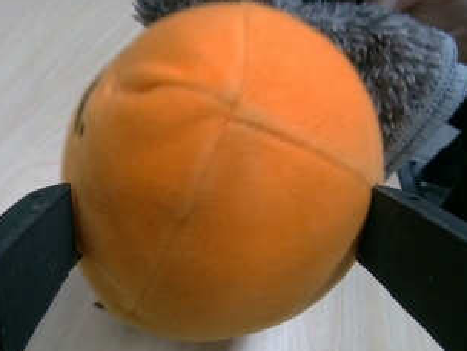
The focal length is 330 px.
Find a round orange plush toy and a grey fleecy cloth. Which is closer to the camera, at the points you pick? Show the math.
Round orange plush toy: at (225, 165), depth ≈ 8.3 cm
Grey fleecy cloth: at (401, 53), depth ≈ 11.0 cm
Depths: 8.3 < 11.0
Closer to the camera: round orange plush toy
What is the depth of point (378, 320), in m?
0.180
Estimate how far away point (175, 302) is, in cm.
8.4
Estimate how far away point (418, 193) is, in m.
1.268
